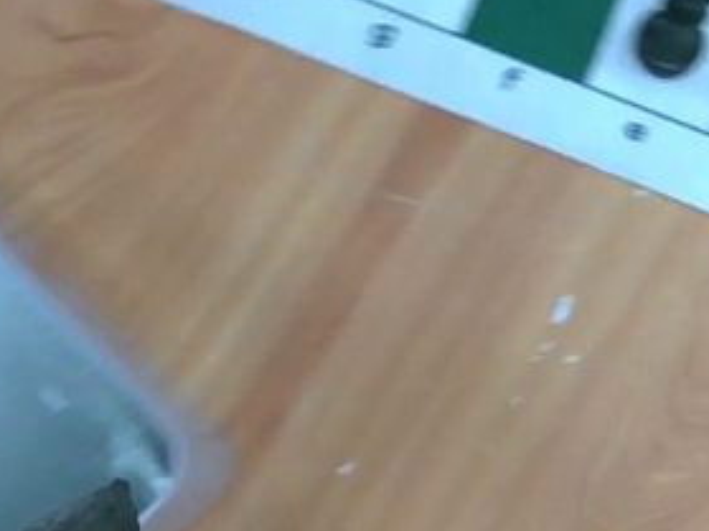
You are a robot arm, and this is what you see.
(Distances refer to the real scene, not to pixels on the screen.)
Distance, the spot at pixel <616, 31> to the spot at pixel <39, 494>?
around 197 mm
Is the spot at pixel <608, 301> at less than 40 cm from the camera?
yes
